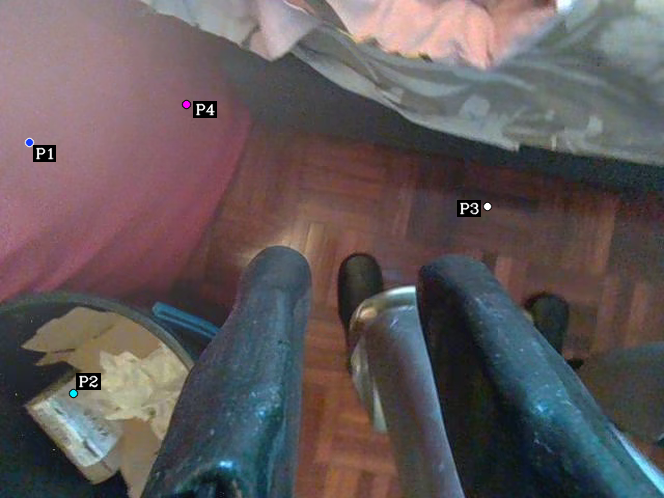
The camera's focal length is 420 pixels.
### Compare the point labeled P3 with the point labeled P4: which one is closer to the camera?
the point labeled P4

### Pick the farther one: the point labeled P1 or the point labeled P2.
the point labeled P2

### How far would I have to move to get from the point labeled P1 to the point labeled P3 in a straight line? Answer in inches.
22.7 in

